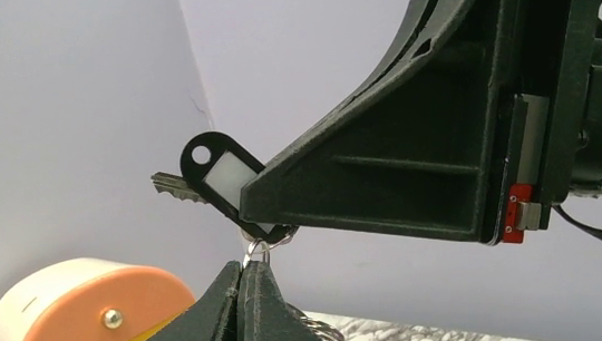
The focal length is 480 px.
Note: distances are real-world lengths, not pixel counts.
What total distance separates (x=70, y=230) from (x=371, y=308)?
0.52 metres

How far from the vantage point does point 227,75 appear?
886 mm

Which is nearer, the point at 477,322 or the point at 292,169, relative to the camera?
the point at 292,169

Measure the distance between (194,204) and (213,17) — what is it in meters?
0.33

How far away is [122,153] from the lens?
2.496 feet

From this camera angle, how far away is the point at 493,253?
711mm

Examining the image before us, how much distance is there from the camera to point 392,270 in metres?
0.81

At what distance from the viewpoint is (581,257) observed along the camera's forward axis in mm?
648

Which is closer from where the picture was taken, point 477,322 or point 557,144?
point 557,144

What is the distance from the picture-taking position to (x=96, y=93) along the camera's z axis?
732 mm

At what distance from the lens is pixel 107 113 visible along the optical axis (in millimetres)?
744

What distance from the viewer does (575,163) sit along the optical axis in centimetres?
18.1

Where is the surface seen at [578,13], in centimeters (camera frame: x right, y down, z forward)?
(8.4, -4.7, 15.7)

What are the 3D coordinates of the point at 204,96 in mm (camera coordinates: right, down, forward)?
(-185, -139, 923)

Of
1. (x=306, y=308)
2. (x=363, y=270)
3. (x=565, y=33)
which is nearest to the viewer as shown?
(x=565, y=33)

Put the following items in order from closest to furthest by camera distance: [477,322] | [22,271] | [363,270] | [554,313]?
1. [22,271]
2. [554,313]
3. [477,322]
4. [363,270]

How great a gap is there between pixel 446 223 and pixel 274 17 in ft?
2.26

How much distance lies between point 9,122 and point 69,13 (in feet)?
0.63

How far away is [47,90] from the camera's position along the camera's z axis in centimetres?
66.8

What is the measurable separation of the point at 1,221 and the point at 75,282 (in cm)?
18.3

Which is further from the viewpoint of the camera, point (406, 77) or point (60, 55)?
point (60, 55)

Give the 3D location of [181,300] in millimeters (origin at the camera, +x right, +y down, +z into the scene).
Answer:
(-145, 157, 564)

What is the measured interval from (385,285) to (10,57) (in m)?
0.67
